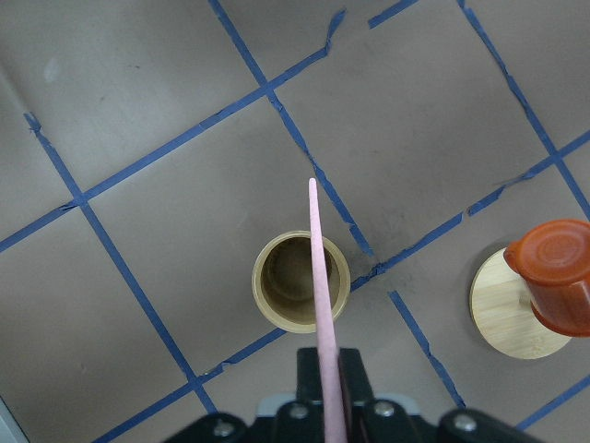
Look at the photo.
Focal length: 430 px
Please report the distance between the lens and the spot at [278, 20]. (Unit: cm) Round it. 48 centimetres
Give me the range from the camera to the spot at [422, 360]. (Unit: cm) Round it. 48 centimetres
Give me the depth of the spot at [182, 111]. (Unit: cm) Round it. 47 centimetres
From this vantage point, how far off is the spot at [108, 62] (cm)? Round it. 47 centimetres
